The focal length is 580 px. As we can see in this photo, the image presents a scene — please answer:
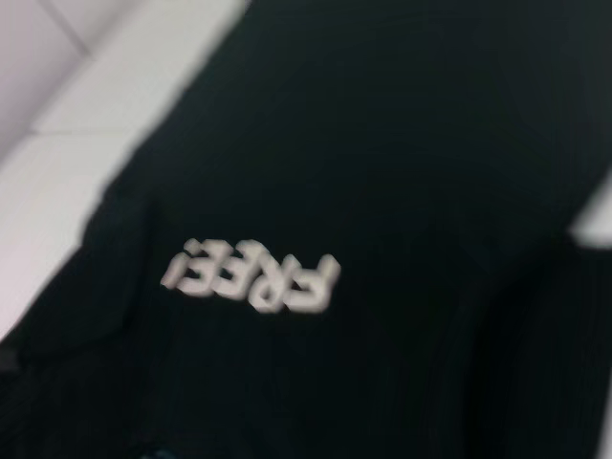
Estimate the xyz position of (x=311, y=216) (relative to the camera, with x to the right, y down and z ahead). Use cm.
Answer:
(0.0, -1.3, 48.8)

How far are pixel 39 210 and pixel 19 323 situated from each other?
18.2 centimetres

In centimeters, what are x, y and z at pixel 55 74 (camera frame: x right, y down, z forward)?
(-41.8, -25.8, 95.7)

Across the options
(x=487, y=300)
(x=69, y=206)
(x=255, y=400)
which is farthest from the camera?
(x=69, y=206)

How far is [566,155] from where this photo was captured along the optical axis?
40.8 cm

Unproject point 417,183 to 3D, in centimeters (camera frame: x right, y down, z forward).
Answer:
(8.3, -3.8, 45.6)

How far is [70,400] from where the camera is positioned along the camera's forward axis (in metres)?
0.489

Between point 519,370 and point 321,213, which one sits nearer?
point 519,370

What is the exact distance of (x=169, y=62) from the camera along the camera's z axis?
808mm

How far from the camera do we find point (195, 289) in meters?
0.500

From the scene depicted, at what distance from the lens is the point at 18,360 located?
0.544 metres

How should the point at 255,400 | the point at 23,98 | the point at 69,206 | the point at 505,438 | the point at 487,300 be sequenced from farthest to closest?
the point at 23,98 > the point at 69,206 > the point at 255,400 > the point at 487,300 > the point at 505,438

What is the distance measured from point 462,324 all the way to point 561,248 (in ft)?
0.254

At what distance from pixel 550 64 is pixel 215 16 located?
0.519m

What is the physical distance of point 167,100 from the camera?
0.739 meters

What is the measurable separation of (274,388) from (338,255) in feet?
0.364

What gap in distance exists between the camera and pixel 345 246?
450 mm

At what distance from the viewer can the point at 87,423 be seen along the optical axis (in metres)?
0.466

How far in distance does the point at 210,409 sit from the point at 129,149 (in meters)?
0.396

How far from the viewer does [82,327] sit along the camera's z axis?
21.07 inches

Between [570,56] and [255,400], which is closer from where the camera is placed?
[255,400]

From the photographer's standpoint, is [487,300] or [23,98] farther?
[23,98]

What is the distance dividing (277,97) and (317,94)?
0.172 ft
